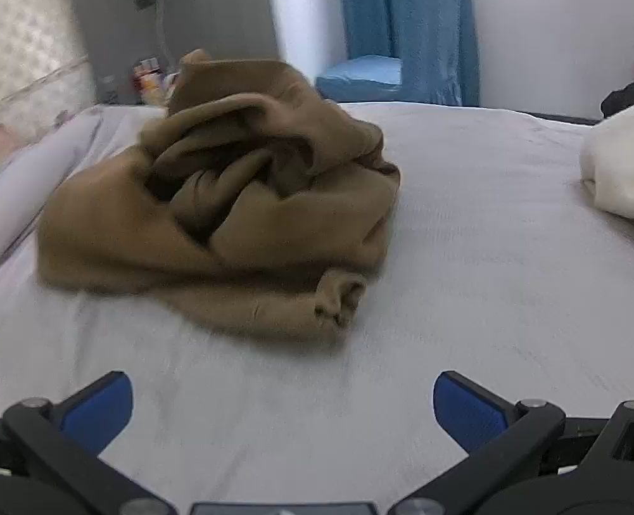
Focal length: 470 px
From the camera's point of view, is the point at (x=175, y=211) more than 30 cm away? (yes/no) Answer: yes
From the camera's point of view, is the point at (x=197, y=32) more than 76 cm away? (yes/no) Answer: yes
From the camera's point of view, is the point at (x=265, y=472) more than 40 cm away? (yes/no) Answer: no
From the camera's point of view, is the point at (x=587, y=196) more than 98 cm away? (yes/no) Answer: no
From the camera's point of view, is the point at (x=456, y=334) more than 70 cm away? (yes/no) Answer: no
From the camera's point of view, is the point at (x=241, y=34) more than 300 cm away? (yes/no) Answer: no
